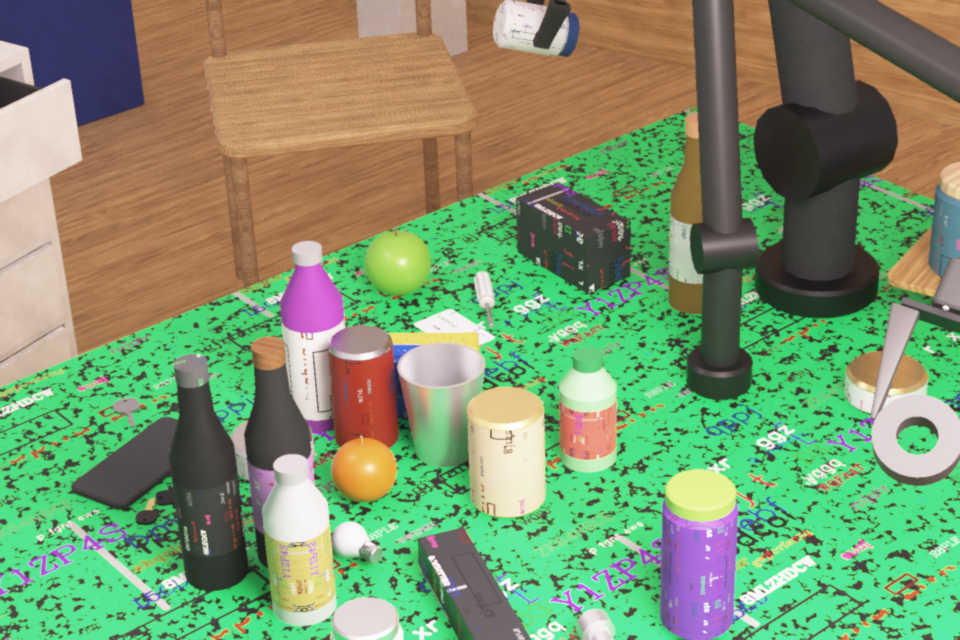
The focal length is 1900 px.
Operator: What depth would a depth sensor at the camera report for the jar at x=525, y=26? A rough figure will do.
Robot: 2.5 meters, roughly.
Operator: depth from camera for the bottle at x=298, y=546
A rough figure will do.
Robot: Depth: 1.7 meters.
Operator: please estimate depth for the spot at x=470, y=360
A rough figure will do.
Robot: Somewhere near 1.9 meters.
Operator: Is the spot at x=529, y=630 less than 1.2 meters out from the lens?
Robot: no
